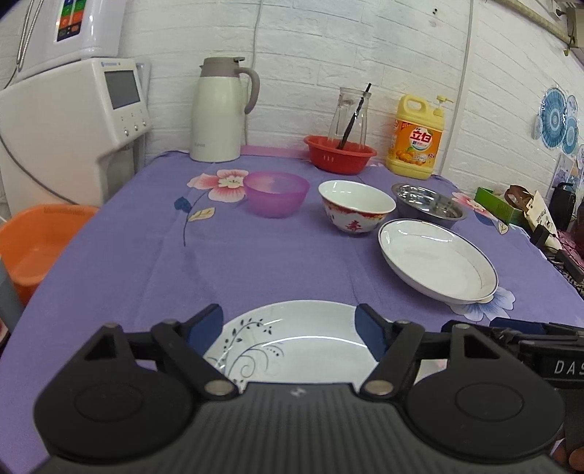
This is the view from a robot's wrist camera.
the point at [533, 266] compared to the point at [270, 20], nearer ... the point at [533, 266]
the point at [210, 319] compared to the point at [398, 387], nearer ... the point at [398, 387]
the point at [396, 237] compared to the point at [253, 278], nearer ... the point at [253, 278]
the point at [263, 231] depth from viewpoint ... 35.8 centimeters
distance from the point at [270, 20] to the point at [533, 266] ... 84.0 centimeters
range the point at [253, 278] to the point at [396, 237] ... 20.4 centimeters
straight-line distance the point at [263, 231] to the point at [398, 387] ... 31.2 centimeters
